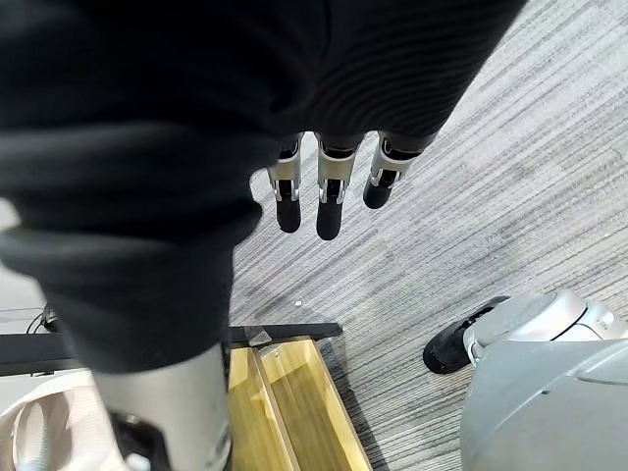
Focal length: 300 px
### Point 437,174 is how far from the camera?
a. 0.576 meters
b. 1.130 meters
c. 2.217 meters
a

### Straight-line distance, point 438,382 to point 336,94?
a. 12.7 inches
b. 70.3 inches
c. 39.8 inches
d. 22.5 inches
d

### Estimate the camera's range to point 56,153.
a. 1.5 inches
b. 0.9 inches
a

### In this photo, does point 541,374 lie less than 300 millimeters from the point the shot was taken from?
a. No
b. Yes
b

